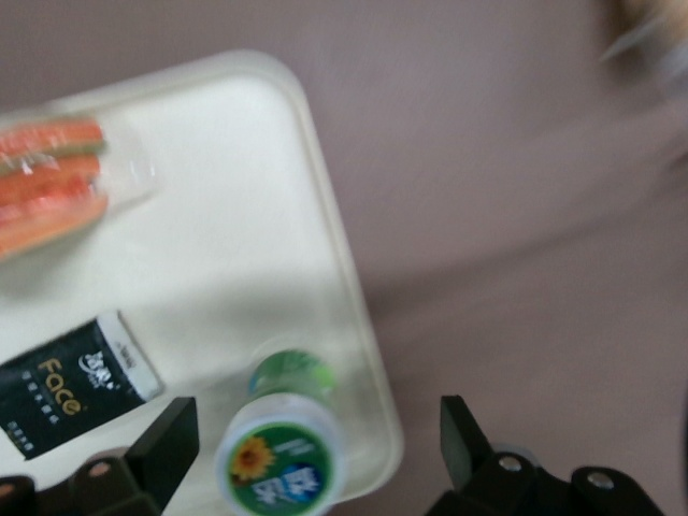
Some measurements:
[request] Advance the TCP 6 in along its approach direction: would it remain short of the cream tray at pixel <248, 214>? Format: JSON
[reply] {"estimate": false}
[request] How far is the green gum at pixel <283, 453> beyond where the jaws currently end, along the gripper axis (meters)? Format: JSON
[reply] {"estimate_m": 0.008}
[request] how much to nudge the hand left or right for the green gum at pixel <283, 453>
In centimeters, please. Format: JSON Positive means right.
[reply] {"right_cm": -1.7}
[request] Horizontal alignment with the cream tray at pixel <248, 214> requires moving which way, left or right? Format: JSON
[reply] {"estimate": "left"}
